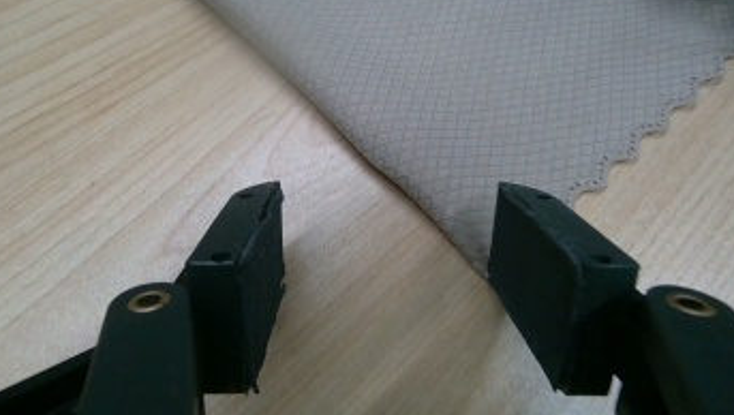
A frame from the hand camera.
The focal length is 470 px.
Operator: Find the distance between the cloth at 488,54 and the camera.
a. 13.8 cm
b. 20.6 cm
Robot: a. 13.8 cm
Operator: From where this photo was taken, how far away is pixel 595,253?
a. 17.1 cm
b. 26.9 cm
c. 10.9 cm
d. 6.9 cm
Robot: d. 6.9 cm
Operator: For this image, determine the depth of pixel 634,120.
a. 13.1 cm
b. 20.5 cm
c. 49.7 cm
d. 31.9 cm
Robot: a. 13.1 cm
Operator: Say which is more distant from the camera: pixel 238,334 or pixel 349,364.
a. pixel 349,364
b. pixel 238,334
Robot: a. pixel 349,364
Operator: How far off is pixel 232,152 from whoever took this picture?
a. 12.1 cm
b. 6.3 cm
c. 23.3 cm
Robot: a. 12.1 cm
